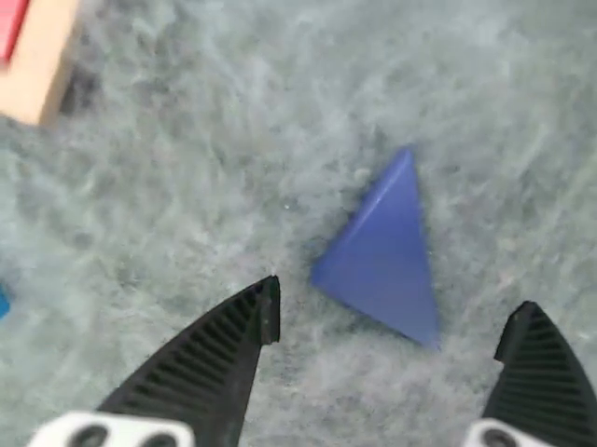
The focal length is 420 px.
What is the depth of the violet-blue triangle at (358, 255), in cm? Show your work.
True span ≈ 3.2 cm
Edges: (316, 262), (426, 246)
Span in pixels = √((426 - 316)² + (262 - 246)²) = 111 px
Depth = focal length × true span / span in pixels = 420 × 3.2 / 111 = 12.1 cm
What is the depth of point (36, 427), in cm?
15.0
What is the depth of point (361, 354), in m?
0.141
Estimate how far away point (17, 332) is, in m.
0.134
